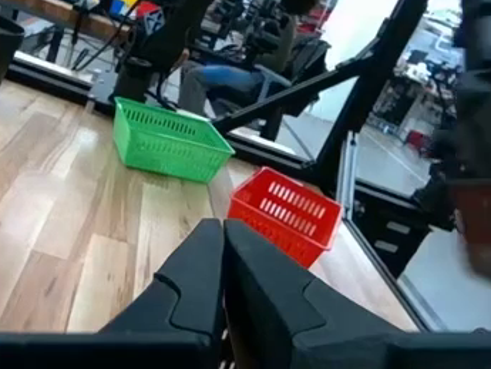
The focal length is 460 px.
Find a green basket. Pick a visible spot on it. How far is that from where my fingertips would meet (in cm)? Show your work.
Where the fingertips would meet: pixel (229, 242), depth: about 11.0 cm
Green basket: pixel (170, 143), depth: about 60.7 cm
Ahead = object depth - fingertip depth = 60.7 - 11.0 = 49.7 cm
Right of the fingertips: about -3.2 cm
Down from the fingertips: about -4.4 cm
Total distance = sqrt(ahead^2 + right^2 + down^2) = sqrt(49.7^2 + (-3.2)^2 + (-4.4)^2) = 50.0 cm
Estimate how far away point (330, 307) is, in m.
0.06
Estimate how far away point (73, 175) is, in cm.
53.7
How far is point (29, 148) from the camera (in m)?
0.56
